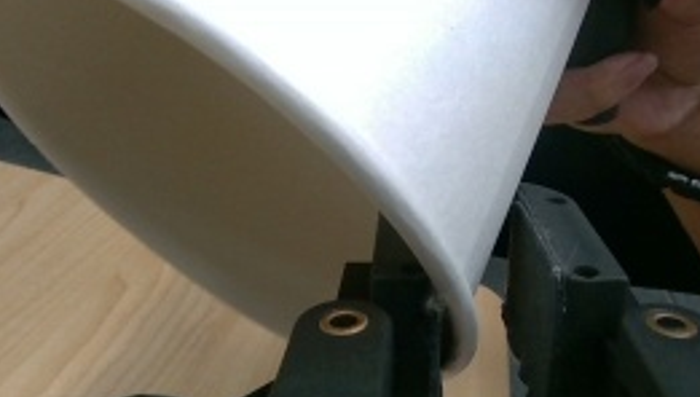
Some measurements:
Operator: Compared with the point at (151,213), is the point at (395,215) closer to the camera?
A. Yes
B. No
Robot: A
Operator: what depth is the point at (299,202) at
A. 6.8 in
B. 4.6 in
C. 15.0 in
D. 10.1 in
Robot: A
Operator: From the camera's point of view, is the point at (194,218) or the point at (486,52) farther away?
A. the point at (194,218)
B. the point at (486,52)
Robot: A
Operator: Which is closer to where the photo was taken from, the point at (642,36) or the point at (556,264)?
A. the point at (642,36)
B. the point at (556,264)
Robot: B
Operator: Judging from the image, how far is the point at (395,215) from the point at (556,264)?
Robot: 0.9 in
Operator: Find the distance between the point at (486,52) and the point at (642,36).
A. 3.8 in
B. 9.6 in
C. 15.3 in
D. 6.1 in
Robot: D
